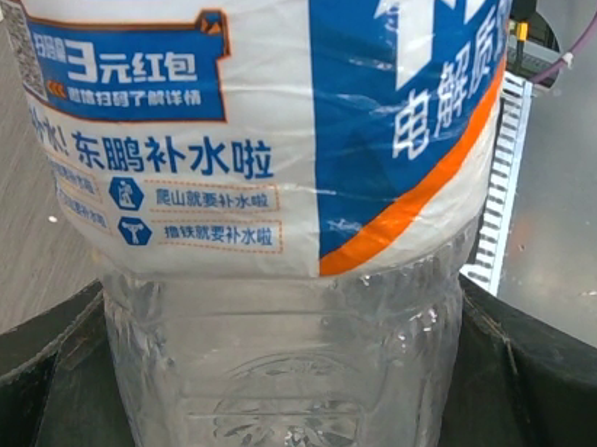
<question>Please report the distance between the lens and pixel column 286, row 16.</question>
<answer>56 millimetres</answer>
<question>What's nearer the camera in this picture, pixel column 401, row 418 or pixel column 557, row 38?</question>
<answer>pixel column 401, row 418</answer>
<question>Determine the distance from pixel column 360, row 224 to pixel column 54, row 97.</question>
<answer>39 millimetres</answer>
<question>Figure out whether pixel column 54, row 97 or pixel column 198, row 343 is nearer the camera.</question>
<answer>pixel column 54, row 97</answer>
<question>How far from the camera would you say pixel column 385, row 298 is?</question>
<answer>85 millimetres</answer>
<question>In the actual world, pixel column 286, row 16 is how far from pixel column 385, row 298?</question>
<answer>45 millimetres</answer>
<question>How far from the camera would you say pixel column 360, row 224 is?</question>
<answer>70 millimetres</answer>
